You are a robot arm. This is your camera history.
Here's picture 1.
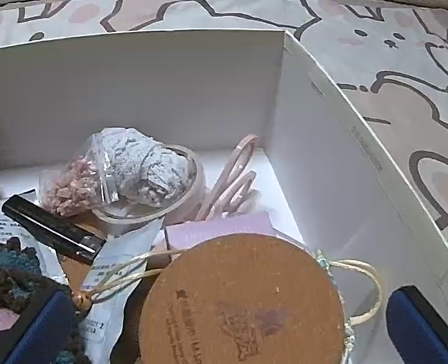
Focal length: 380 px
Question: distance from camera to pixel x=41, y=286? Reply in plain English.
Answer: Estimated at 17.2 cm.

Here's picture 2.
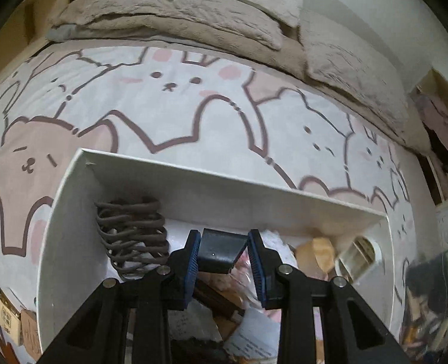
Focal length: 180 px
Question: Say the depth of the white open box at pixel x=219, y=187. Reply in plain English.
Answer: 12.0 cm from the camera.

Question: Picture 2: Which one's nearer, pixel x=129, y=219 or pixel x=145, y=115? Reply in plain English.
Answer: Pixel x=129, y=219, by the look of it.

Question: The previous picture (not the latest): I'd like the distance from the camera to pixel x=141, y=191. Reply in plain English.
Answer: Estimated at 25.6 cm.

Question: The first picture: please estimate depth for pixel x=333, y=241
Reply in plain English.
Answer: 23.6 cm or so.

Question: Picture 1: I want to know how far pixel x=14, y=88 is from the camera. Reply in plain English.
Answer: 24.3 cm or so.

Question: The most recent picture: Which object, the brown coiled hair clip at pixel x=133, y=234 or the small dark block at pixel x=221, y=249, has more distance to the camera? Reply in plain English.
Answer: The brown coiled hair clip lies farther out.

